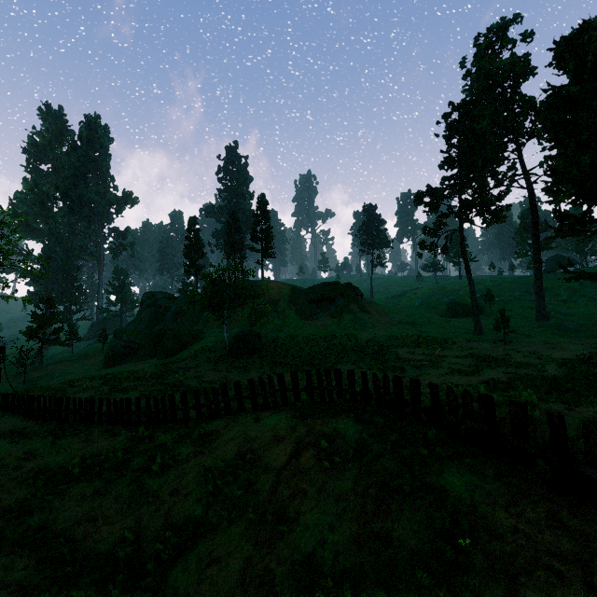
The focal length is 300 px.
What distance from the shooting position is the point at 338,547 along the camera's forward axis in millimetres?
5262

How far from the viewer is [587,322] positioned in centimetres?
3722

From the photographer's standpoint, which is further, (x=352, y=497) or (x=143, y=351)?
(x=143, y=351)

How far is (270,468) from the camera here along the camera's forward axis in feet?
25.4

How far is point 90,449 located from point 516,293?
67280mm

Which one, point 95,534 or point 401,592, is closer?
point 401,592

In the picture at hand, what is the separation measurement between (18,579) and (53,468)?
487cm

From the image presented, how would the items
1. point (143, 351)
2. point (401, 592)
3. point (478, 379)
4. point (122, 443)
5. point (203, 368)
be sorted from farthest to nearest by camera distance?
point (143, 351), point (203, 368), point (478, 379), point (122, 443), point (401, 592)

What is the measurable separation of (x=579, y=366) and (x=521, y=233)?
6305cm

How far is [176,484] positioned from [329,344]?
1005 inches

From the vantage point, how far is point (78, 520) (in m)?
8.93

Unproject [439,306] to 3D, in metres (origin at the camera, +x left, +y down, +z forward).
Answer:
(-27.56, 1.55, 58.22)

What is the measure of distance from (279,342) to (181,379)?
14.9 metres

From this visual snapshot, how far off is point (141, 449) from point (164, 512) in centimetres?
366

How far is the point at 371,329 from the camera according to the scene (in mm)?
40938

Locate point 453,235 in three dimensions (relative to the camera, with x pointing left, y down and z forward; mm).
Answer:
(-41105, -16664, 79000)

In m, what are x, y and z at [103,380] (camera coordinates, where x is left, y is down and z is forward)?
(18.28, 7.63, 27.92)

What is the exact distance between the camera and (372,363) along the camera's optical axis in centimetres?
2634

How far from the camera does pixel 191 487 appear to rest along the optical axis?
859cm

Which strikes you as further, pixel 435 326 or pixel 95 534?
pixel 435 326

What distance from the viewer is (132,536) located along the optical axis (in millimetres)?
7590

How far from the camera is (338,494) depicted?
6.06 meters

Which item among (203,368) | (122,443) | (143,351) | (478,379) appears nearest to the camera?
(122,443)
